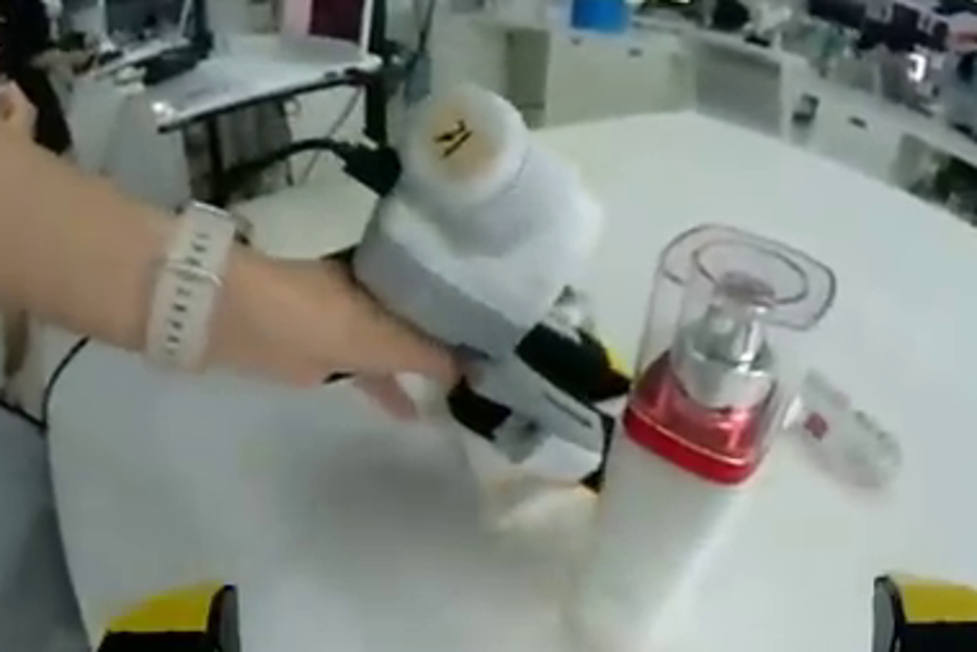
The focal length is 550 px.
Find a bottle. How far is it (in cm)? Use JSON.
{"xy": [738, 297], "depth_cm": 11.1}
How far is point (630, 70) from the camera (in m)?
2.413
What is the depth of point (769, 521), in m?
0.259
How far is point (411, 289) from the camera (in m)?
0.169
